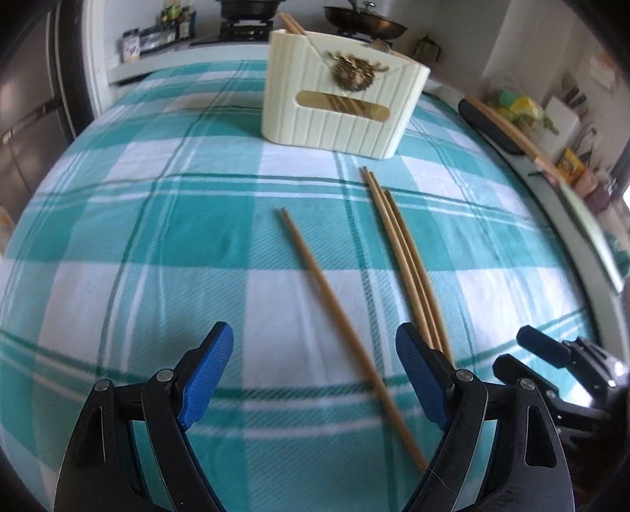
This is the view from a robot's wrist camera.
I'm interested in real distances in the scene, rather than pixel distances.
* **straight-line distance the spot at column 388, row 256 to the spot at column 473, row 411:** 141 millimeters
* **estimated depth of the spot at column 337, row 149:** 251 millimeters
* **the spot at column 125, row 142/the spot at column 320, row 229 farther from lens:** the spot at column 125, row 142
* **farther target (the spot at column 473, row 411, the spot at column 388, row 256):** the spot at column 388, row 256
* **closest between the spot at column 479, row 89 and the spot at column 412, row 176:** the spot at column 412, row 176
* **point-to-point distance the spot at column 125, row 142–the spot at column 412, row 176:** 368 millimeters
* **range the spot at column 320, row 229 to the spot at column 337, row 149:** 121 millimeters
